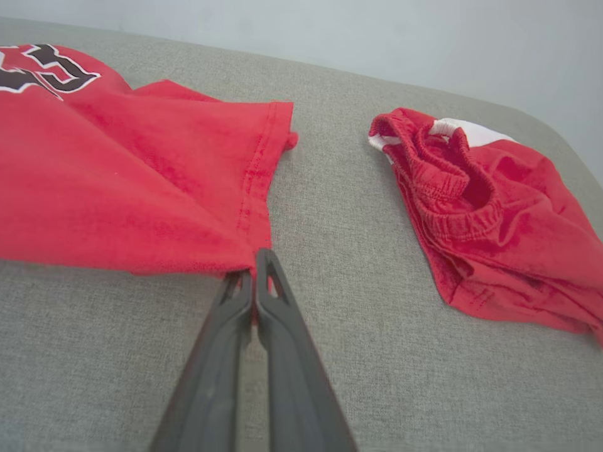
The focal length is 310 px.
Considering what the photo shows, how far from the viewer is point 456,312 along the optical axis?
7.87 inches

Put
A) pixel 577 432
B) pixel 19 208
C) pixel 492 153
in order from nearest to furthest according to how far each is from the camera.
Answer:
pixel 19 208 → pixel 577 432 → pixel 492 153

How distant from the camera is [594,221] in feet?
0.990

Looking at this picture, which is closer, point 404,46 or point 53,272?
point 53,272

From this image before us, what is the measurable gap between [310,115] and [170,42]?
190 mm

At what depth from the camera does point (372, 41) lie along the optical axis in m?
0.501

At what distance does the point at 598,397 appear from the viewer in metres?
0.195

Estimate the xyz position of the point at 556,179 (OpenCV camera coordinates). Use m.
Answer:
(0.198, -0.037, 0.258)

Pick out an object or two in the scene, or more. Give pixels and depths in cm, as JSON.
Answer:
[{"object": "red jersey", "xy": [19, 189], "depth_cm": 11.1}]

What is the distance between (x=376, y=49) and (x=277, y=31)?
16.3cm

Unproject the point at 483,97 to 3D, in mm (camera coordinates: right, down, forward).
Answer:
(323, -230, 582)

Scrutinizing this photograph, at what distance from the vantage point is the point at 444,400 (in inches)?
6.80

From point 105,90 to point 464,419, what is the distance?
280mm

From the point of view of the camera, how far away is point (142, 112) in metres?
0.170

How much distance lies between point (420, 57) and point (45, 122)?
0.553 meters

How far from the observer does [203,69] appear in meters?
0.294

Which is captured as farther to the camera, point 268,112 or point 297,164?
point 297,164

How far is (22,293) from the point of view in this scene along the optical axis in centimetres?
14.0
